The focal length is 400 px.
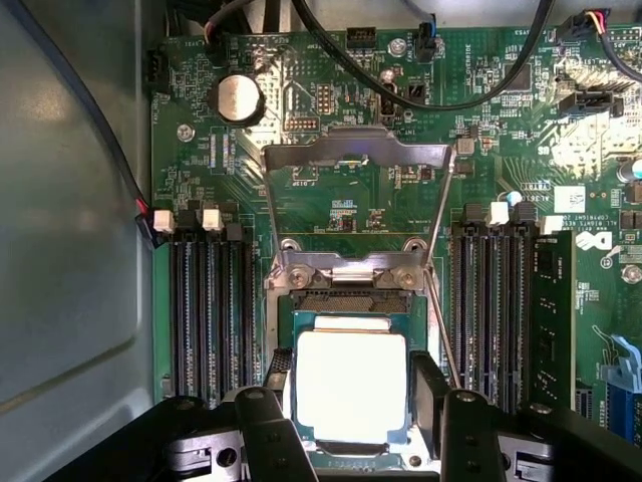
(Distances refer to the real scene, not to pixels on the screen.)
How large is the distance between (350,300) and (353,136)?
0.232 feet

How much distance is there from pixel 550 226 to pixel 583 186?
3.6 centimetres

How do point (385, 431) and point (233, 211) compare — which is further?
point (233, 211)

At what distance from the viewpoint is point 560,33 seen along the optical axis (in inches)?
6.54

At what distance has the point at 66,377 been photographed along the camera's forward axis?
0.127 m

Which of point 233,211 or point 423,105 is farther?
point 233,211

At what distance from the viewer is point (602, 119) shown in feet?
0.551

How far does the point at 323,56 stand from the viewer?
0.174m

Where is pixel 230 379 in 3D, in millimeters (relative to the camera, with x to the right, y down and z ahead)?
(-40, 59, 175)

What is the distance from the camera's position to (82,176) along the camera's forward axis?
134 millimetres

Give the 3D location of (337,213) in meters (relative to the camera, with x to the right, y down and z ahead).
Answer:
(0.007, -0.014, 0.175)

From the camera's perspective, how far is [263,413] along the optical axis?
9.4 cm

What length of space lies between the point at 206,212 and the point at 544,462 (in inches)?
5.30

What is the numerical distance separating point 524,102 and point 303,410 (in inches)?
6.14

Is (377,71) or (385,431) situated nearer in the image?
(385,431)

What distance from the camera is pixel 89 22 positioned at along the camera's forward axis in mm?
137

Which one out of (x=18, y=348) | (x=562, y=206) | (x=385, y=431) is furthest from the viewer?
(x=562, y=206)

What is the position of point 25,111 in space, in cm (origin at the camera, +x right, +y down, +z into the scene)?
(-8.3, -3.8, 11.0)

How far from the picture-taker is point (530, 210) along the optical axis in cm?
15.3

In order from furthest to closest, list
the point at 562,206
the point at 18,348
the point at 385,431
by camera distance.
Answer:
the point at 562,206 > the point at 385,431 > the point at 18,348

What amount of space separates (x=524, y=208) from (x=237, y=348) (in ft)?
0.436

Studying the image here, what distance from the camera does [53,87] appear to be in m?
0.120

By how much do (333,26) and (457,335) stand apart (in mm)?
153
